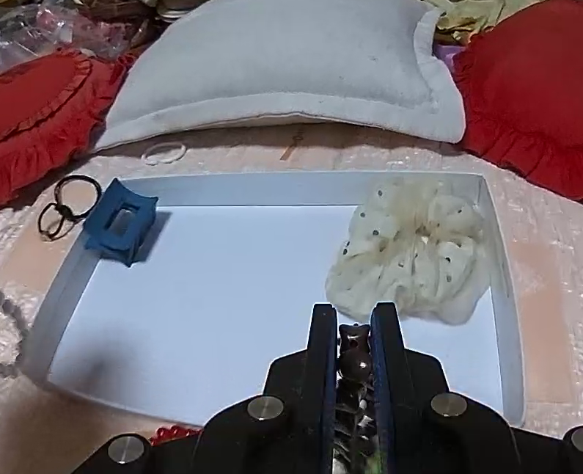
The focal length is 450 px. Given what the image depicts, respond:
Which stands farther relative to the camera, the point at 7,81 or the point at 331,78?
the point at 7,81

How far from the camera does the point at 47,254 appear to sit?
41.1 centimetres

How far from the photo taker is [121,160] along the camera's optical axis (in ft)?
1.622

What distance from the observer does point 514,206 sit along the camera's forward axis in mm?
352

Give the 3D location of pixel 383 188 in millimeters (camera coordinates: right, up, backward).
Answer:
(72, 38, -349)

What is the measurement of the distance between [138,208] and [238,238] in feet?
0.326

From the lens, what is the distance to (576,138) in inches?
13.73

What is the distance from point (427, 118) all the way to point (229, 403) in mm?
293

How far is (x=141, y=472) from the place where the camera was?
6.5cm

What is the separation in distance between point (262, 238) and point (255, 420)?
300mm

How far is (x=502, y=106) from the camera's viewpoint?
1.322 ft

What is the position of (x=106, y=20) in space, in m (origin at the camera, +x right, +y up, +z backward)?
(-0.416, 0.457, -0.846)

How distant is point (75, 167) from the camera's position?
1.568ft

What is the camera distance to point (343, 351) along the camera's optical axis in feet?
0.391

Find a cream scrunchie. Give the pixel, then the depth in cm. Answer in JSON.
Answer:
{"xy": [411, 259], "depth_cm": 28.9}

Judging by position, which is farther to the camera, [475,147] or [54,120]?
[54,120]

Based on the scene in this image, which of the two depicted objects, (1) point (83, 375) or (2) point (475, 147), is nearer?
(1) point (83, 375)

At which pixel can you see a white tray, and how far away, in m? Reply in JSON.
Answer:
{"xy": [507, 307], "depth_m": 0.266}

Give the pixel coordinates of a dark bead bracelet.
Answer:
[356, 359]

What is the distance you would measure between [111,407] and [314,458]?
0.862 feet
